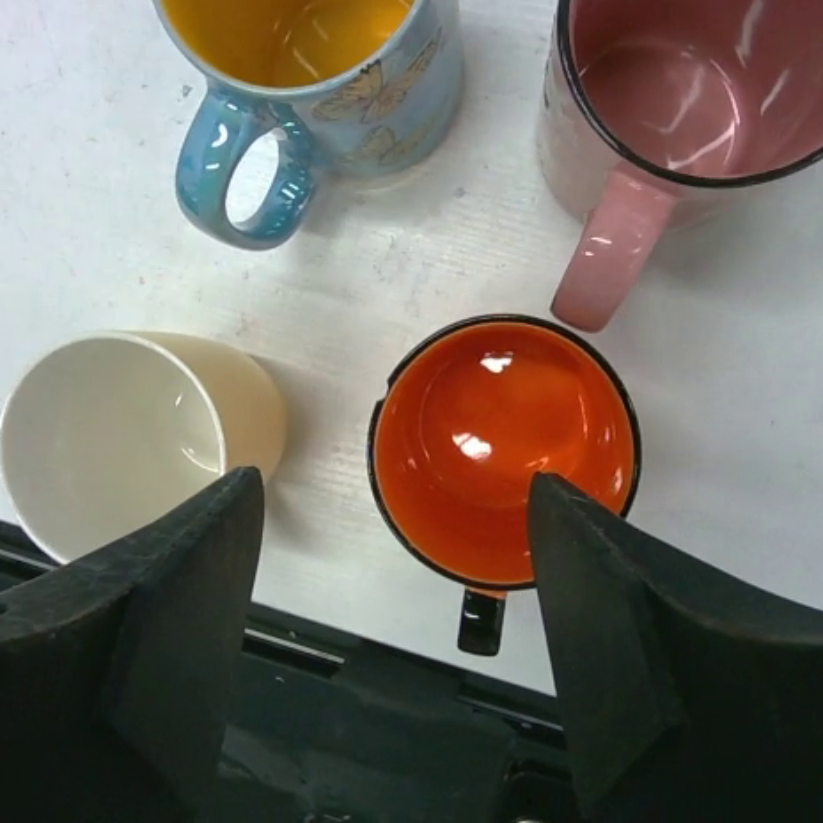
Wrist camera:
1. Would the pink mug at pixel (731, 78) be cut away before the middle if you cropped the photo bit by bit from its left side?
no
2. In a left-right flipped copy of this picture, which side would the pink mug at pixel (731, 78) be on relative to the orange-lined black mug at pixel (504, 440), right or left?
left
3. If the orange-lined black mug at pixel (504, 440) were slid straight toward the cream mug at pixel (130, 440), would it move left or right across the image?
left
